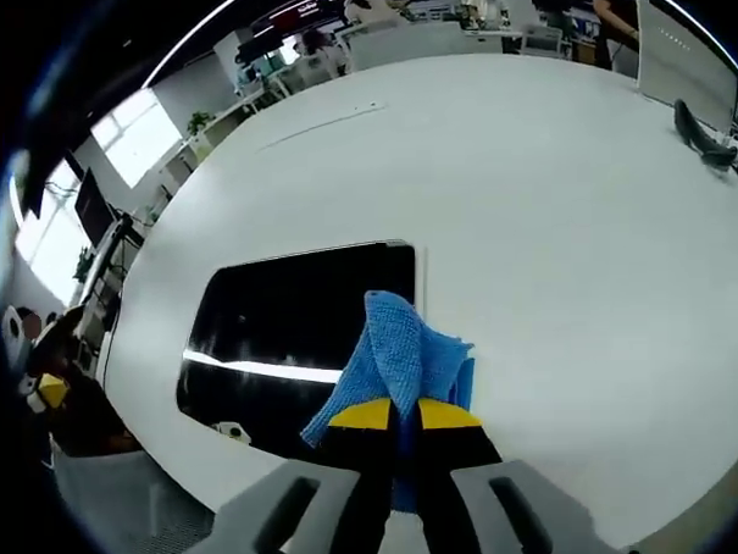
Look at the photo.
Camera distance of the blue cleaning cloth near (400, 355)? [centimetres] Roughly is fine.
11cm
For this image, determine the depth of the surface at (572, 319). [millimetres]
119mm
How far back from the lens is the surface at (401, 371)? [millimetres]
104mm
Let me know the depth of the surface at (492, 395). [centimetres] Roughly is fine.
11cm
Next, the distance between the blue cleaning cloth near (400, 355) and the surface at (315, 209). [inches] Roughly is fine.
8in
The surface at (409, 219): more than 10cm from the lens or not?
yes
